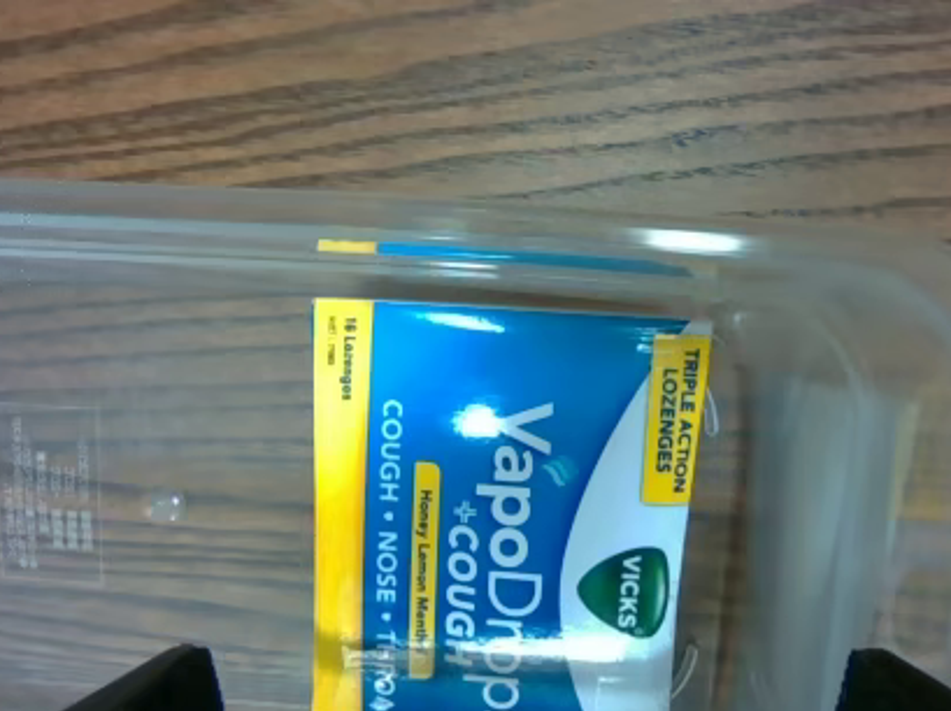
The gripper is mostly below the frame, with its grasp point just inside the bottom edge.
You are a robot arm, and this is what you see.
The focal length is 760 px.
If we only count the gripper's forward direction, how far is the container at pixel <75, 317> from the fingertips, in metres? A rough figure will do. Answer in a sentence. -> Ignoring sideways offset, the container at pixel <75, 317> is ahead of the fingertips along the approach axis by 0.12 metres.
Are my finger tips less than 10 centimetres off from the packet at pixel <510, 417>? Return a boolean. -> True
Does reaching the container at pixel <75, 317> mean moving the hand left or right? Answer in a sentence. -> Horizontally, the container at pixel <75, 317> is offset from the gripper to the left.
